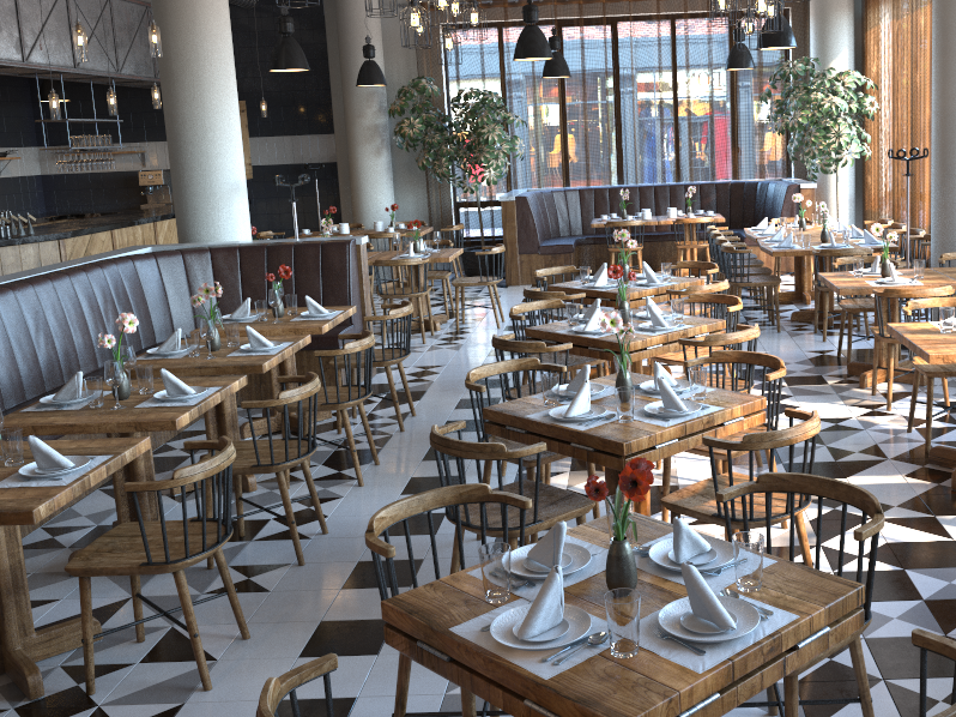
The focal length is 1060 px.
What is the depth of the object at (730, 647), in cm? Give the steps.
Edges: (641, 646), (797, 616)
True size ≈ 36.1 cm
Size in the image = √((797 − 641)² + (646 − 616)²) = 159 px
Depth = focal length × true size ÷ size in the image = 1060 × 36.1 ÷ 159 = 240.7 cm
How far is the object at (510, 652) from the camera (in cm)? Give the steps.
Edges: (451, 631), (606, 623)
True size ≈ 35.3 cm
Size in the image = √((606 − 451)² + (631 − 623)²) = 155 px
Depth = focal length × true size ÷ size in the image = 1060 × 35.3 ÷ 155 = 241.4 cm
